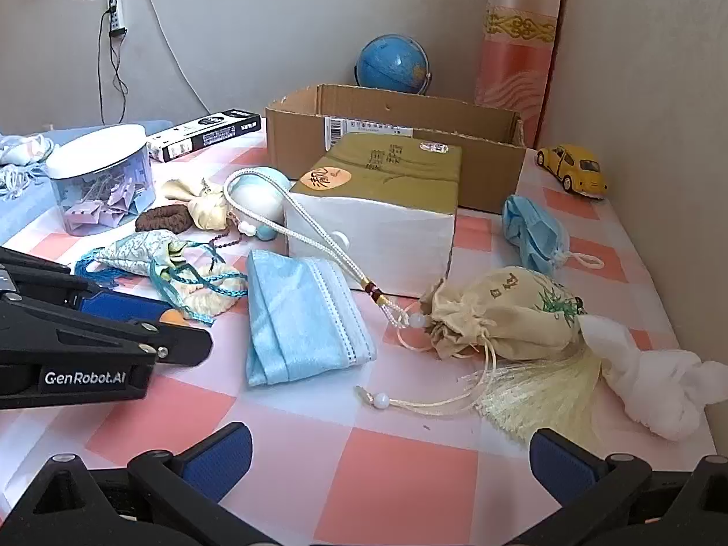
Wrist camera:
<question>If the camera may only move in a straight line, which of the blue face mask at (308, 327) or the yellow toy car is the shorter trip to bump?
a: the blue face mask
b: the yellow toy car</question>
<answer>a: the blue face mask</answer>
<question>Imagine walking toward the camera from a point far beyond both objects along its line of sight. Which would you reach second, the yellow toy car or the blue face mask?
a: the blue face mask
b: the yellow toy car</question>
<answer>a: the blue face mask</answer>
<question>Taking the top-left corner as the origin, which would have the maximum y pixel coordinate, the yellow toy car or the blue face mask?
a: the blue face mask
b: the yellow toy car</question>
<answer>a: the blue face mask</answer>
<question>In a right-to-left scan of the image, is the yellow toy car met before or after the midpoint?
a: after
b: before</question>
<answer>b: before</answer>
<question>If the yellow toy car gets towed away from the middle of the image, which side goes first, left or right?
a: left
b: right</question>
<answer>b: right</answer>
